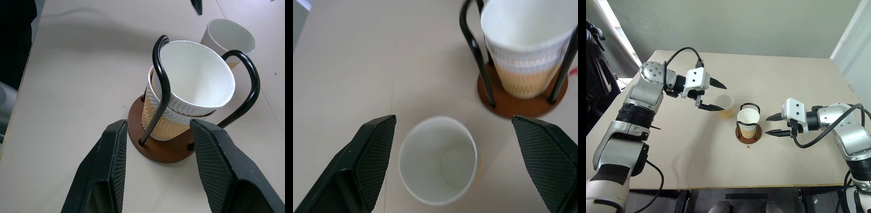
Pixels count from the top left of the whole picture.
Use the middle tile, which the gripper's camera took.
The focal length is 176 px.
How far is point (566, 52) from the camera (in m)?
0.135
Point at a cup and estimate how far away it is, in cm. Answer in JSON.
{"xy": [438, 160], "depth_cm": 21.9}
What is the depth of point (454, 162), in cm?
22.2
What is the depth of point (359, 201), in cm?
6.2
